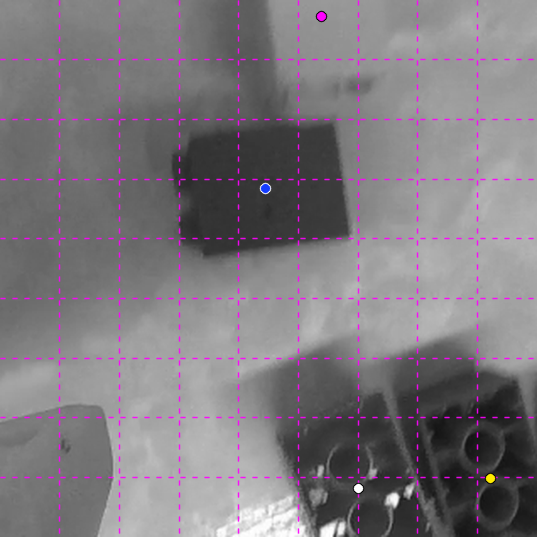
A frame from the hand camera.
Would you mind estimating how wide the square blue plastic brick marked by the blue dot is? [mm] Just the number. 41
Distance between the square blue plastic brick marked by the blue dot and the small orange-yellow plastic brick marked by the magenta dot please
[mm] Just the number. 49
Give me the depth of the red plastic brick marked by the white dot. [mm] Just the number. 180
